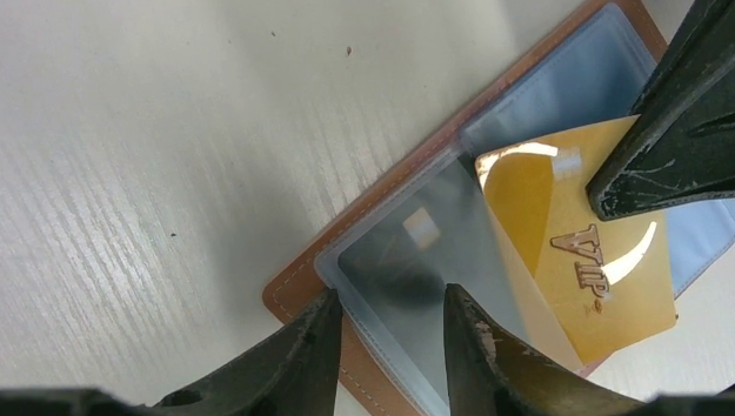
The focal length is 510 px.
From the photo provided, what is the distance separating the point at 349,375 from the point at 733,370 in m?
0.17

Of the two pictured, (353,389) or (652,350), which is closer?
(353,389)

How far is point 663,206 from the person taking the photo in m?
0.14

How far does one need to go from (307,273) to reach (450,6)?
0.09 meters

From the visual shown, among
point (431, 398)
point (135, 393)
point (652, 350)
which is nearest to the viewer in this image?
point (135, 393)

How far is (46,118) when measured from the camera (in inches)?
5.23

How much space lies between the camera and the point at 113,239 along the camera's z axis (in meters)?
0.14

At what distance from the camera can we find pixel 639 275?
16.4 cm

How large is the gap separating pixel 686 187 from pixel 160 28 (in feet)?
0.49

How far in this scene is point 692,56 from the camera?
0.12m

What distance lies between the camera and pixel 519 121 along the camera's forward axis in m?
0.16

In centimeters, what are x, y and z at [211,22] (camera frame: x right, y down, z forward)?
(-4.2, -4.9, 14.1)

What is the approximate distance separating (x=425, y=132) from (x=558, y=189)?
1.74 inches

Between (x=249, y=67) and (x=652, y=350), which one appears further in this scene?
(x=652, y=350)

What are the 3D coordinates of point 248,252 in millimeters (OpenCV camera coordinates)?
(-34, 13, 147)

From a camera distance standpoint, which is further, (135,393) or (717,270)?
(717,270)

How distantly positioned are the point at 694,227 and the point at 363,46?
0.13 metres

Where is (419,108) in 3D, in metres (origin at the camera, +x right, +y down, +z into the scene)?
(0.016, -0.030, 0.157)

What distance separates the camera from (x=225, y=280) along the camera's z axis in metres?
0.15

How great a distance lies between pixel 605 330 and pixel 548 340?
20mm

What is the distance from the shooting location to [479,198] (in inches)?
6.31

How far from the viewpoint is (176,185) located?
141mm

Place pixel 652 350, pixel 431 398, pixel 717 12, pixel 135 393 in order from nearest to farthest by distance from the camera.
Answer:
1. pixel 717 12
2. pixel 135 393
3. pixel 431 398
4. pixel 652 350
